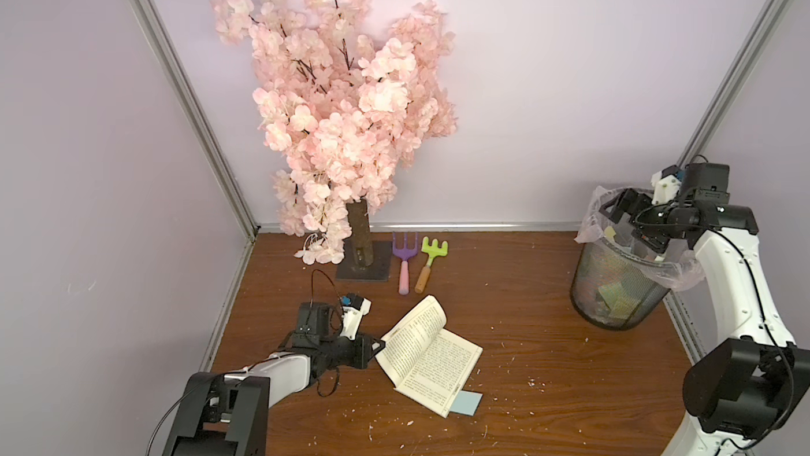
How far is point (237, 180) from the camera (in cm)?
115.5
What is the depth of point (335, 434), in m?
0.865
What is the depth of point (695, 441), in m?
0.550
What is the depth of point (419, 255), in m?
1.180
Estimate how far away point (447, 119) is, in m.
0.937
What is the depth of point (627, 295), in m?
0.923
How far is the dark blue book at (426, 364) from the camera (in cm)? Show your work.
Edge pixels: (395, 391), (458, 337)
True size ≈ 19.2 cm
Apparent size = √((458 − 395)² + (391 − 337)²) = 83 px
Focal length ≈ 420 px
Depth = focal length × true size ÷ apparent size = 420 × 19.2 ÷ 83 = 97.2 cm
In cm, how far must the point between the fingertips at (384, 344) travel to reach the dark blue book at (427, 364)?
10.9
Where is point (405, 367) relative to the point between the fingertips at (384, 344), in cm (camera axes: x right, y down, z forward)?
4.7, 4.5, -2.2
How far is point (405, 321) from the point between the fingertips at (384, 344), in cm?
7.0
